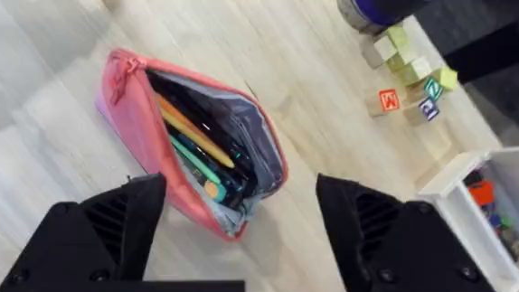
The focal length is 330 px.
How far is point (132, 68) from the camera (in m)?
0.30
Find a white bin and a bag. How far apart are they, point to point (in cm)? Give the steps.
White bin: pixel (471, 193), depth ≈ 46.8 cm
Bag: pixel (128, 108), depth ≈ 31.8 cm
Gap in the image plane ≈ 44.6 cm
Depth gap = 46.8 - 31.8 = 15.0 cm
Total distance = √(gap in the image plane² + depth gap²) = √(44.6² + 15.0²) = 47.1 cm
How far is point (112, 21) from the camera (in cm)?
39.1
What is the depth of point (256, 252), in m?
0.41
